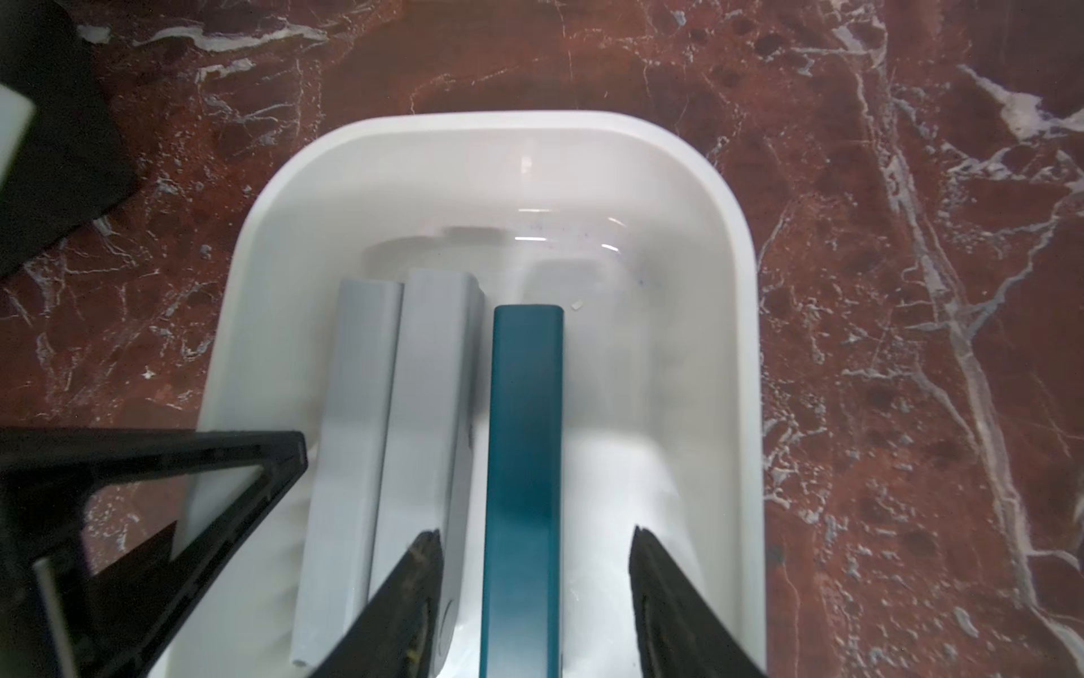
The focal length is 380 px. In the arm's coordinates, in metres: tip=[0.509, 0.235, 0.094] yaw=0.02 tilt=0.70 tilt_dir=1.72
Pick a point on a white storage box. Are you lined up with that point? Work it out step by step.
White storage box: at (589, 217)
Where the gripper would land if lowered vertically: (547, 518)
Offset right in the picture ≈ 0.018 m
Offset up in the picture ≈ 0.118 m
Picture right, in the arm's axes = (cos(yaw), sin(yaw)) = (cos(0.02), sin(0.02)) = (1.000, 0.020)
Picture up, in the arm's axes = (-sin(yaw), cos(yaw)) = (-0.020, 1.000)
Move = offset right * picture right + offset up * picture up = 0.018 * (1.000, 0.020) + 0.118 * (-0.020, 1.000) = (0.016, 0.118) m
New position = tip + move = (0.509, 0.235) + (0.016, 0.118) = (0.525, 0.353) m
Length of the move = sqrt(0.016^2 + 0.118^2) = 0.119 m
Lined up (within 0.02 m)? 0.119 >= 0.02, so no
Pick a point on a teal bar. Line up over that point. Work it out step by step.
Teal bar: at (521, 580)
Where the gripper would land if lowered vertically: (547, 518)
Offset right in the picture ≈ -0.008 m
Offset up in the picture ≈ -0.019 m
Picture right, in the arm's axes = (cos(yaw), sin(yaw)) = (cos(0.02), sin(0.02)) = (1.000, 0.020)
Picture up, in the arm's axes = (-sin(yaw), cos(yaw)) = (-0.020, 1.000)
Move = offset right * picture right + offset up * picture up = -0.008 * (1.000, 0.020) + (-0.019) * (-0.020, 1.000) = (-0.008, -0.019) m
New position = tip + move = (0.509, 0.235) + (-0.008, -0.019) = (0.501, 0.216) m
Length of the move = sqrt((-0.008)^2 + (-0.019)^2) = 0.021 m
Already lined up (within 0.02 m)? 0.021 >= 0.02, so no
